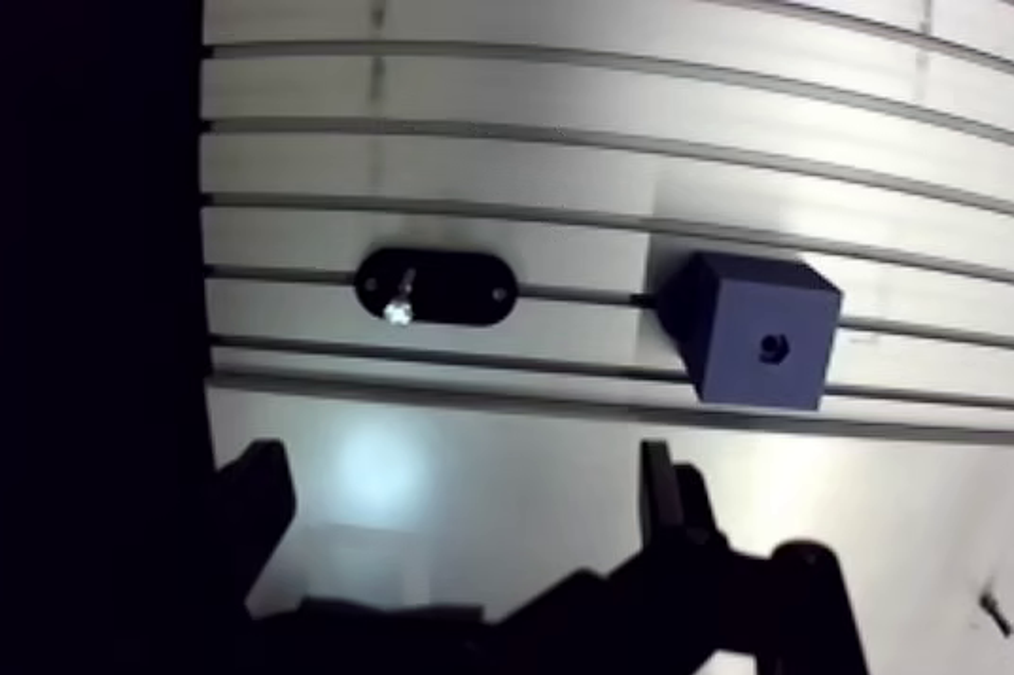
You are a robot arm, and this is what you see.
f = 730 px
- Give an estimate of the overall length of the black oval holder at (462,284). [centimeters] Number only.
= 10.4
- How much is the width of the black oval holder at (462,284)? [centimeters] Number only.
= 4.5
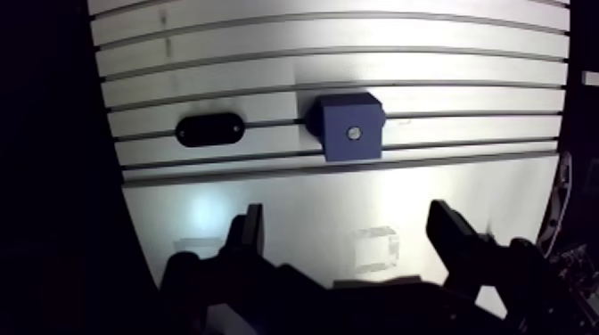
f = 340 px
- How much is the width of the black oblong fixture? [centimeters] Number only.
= 4.4
